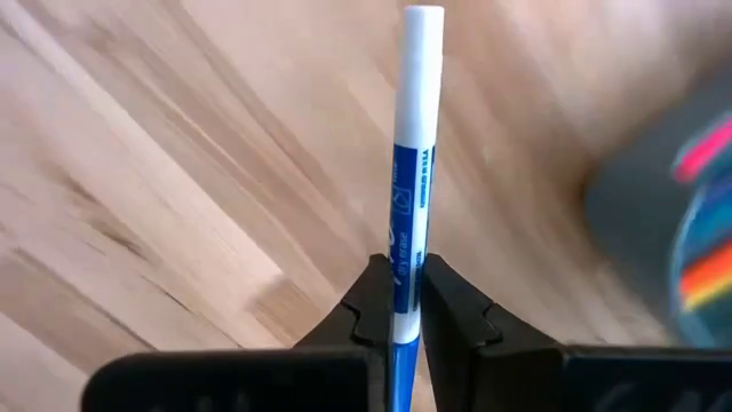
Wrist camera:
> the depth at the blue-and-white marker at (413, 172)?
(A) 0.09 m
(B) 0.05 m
A
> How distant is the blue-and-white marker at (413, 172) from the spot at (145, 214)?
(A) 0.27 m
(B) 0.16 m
B
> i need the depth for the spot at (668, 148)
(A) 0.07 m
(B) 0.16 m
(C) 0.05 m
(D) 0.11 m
B
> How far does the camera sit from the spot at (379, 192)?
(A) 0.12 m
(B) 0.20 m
B
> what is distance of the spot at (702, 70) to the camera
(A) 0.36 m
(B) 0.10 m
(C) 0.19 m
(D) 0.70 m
C
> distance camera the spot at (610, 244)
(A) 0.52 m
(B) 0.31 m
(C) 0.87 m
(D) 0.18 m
D
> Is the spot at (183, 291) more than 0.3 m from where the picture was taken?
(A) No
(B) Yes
A
